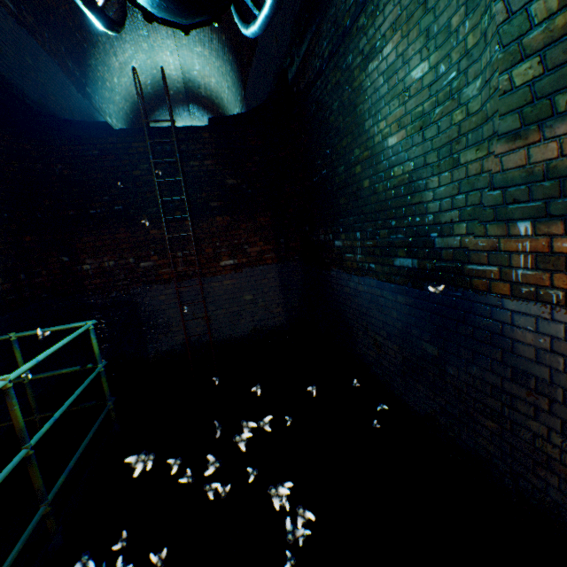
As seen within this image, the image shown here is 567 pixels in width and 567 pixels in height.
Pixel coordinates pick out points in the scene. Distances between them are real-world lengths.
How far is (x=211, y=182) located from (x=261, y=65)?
11.4 feet

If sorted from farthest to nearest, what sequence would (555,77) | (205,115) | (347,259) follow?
1. (205,115)
2. (347,259)
3. (555,77)

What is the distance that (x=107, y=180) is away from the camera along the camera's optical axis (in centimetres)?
488

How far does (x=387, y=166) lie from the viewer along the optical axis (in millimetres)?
2717

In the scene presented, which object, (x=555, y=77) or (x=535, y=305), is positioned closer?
(x=555, y=77)

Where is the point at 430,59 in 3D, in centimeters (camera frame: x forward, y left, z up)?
(205, -106, 162)

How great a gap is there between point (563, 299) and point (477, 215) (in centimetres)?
66

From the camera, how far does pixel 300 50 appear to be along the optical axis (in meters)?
4.23

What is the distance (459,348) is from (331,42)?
3.64 m

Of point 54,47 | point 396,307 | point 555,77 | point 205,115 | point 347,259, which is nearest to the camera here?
point 555,77

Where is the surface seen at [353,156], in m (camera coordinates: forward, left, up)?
(3.30, -0.81, 1.48)

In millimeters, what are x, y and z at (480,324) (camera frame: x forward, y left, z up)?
(1998, -1389, -290)

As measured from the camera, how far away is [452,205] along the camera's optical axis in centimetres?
205

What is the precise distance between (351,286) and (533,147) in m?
2.61

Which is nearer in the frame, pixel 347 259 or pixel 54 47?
pixel 347 259

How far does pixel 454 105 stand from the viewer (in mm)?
1897

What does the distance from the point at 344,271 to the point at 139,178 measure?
391 cm

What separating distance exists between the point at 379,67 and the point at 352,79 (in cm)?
53

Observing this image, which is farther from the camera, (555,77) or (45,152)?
(45,152)

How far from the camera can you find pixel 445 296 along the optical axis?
7.47 ft

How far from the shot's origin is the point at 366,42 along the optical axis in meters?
2.73

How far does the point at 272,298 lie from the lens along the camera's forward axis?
586cm

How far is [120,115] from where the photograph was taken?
438 inches
